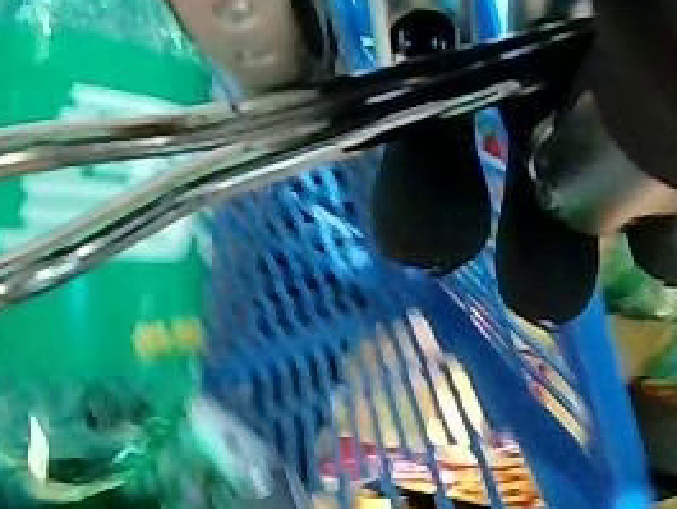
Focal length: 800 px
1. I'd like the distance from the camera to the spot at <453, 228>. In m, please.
0.124
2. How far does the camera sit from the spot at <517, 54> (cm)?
11.2
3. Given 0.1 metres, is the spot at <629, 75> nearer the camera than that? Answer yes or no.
Yes
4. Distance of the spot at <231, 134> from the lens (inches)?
4.5
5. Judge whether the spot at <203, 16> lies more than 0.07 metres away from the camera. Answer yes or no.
Yes
